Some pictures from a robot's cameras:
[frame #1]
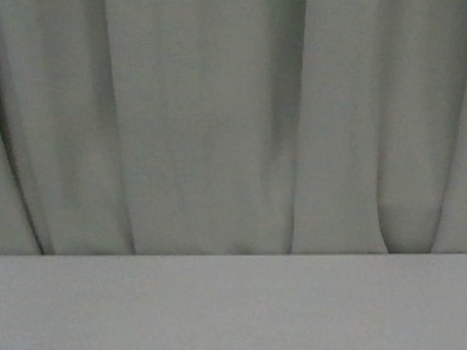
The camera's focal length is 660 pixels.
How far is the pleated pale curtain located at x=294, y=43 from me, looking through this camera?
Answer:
19.5 inches
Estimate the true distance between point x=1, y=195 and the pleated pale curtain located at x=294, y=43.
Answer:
11.1 inches
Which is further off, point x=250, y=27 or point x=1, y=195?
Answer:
point x=1, y=195
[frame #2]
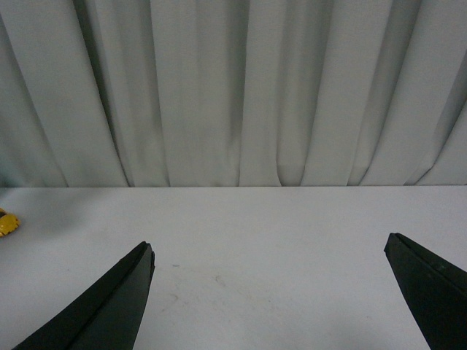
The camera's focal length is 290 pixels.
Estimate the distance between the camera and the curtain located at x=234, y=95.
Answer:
19.1 inches
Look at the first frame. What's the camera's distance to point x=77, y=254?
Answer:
24.2 inches
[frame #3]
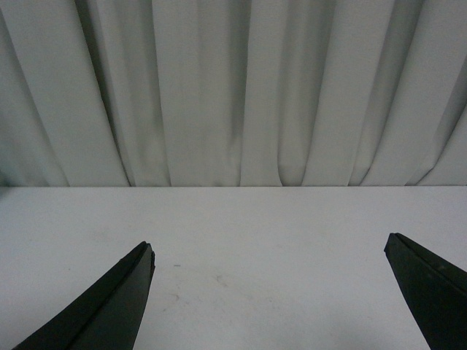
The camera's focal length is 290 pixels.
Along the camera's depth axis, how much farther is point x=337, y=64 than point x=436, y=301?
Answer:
14.1 inches
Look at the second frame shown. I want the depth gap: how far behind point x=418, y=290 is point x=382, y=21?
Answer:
12.4 inches
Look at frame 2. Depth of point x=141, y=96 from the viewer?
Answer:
19.3 inches
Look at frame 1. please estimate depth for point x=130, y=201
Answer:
22.5 inches
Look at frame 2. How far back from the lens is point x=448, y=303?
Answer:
2.9 inches
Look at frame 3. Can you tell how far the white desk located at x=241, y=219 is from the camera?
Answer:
20.4 inches
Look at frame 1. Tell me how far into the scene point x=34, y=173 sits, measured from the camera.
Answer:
22.3 inches
